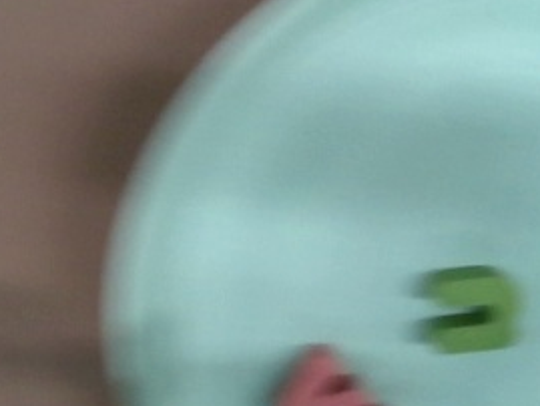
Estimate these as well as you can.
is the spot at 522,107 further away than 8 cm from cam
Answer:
Yes
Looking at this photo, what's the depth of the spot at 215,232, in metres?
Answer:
~0.199 m
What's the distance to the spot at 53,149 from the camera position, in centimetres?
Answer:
~19.8 cm
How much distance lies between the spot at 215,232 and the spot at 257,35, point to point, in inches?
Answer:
~2.1 in
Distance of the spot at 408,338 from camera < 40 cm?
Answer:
Yes
